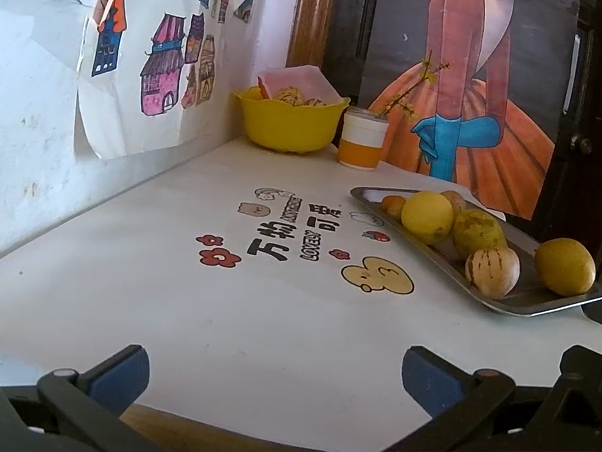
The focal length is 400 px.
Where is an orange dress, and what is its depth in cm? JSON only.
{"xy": [505, 176], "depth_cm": 97.5}
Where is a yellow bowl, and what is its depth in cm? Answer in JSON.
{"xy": [279, 126], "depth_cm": 65.0}
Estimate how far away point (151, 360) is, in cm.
17.9
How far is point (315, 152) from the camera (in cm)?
76.3
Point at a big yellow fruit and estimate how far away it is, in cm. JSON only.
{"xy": [428, 213], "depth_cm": 37.2}
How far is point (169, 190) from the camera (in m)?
0.411
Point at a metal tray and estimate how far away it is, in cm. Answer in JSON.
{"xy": [526, 305], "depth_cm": 27.1}
